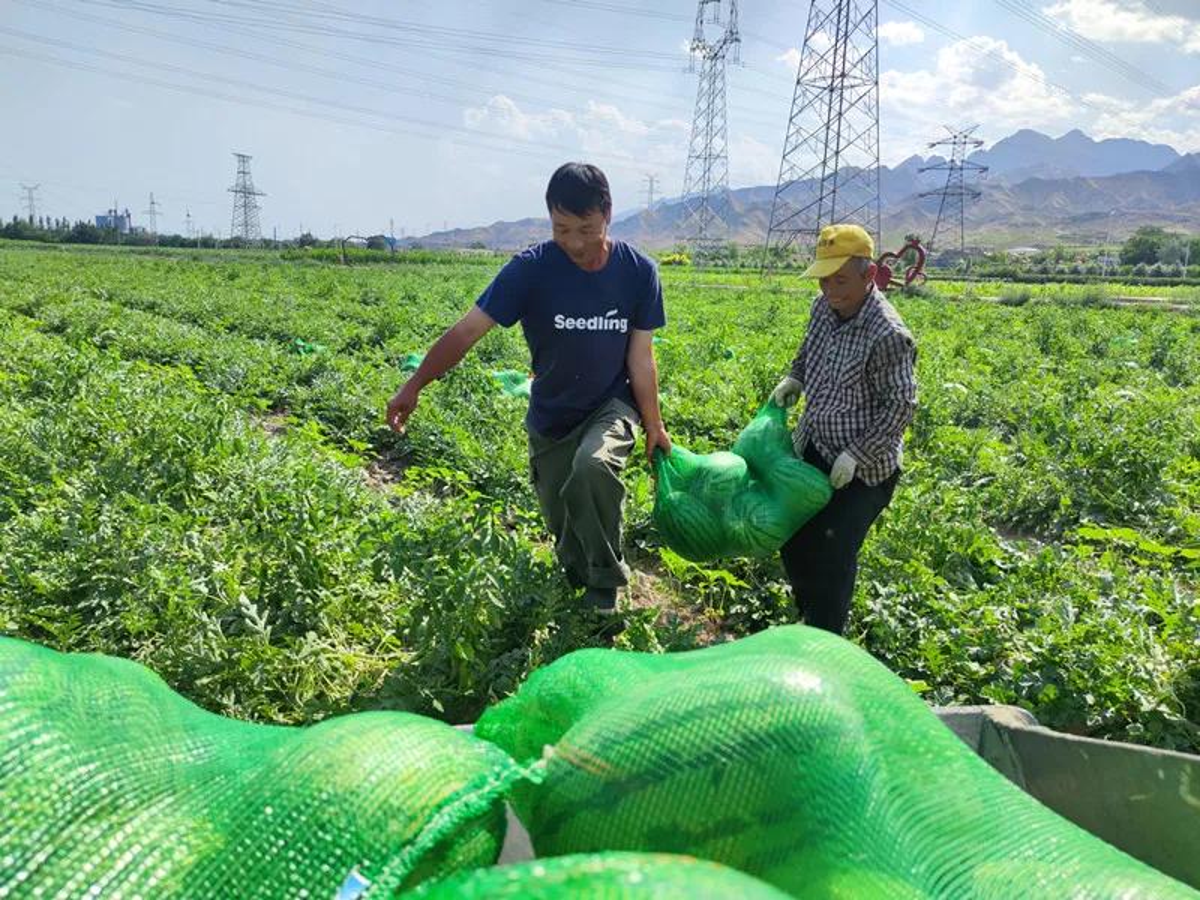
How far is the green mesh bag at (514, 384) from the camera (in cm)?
658.6
